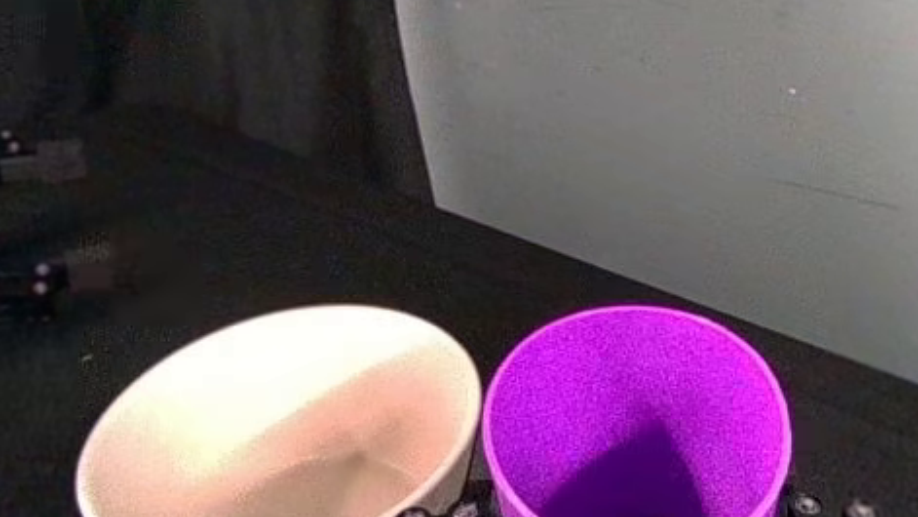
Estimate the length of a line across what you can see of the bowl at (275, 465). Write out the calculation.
True size ≈ 12.7 cm
Opposite edges: (76, 471), (466, 471)
Size in the image = 466 - 76 = 390 px
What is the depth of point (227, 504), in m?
0.310
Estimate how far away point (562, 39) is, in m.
0.836
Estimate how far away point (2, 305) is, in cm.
31.2
